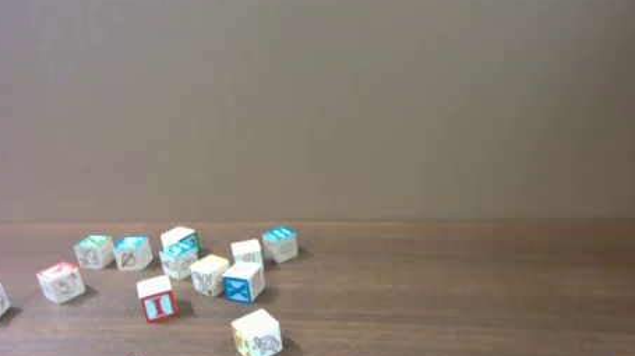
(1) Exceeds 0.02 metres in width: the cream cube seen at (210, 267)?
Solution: yes
